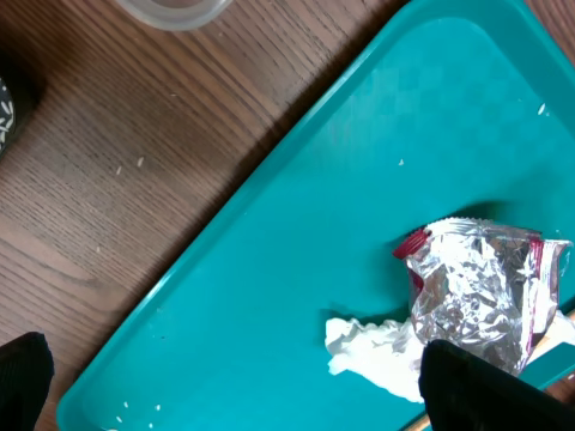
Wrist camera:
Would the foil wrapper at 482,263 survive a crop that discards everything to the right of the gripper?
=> no
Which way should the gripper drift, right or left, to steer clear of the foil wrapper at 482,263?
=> left
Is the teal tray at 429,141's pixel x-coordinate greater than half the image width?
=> yes
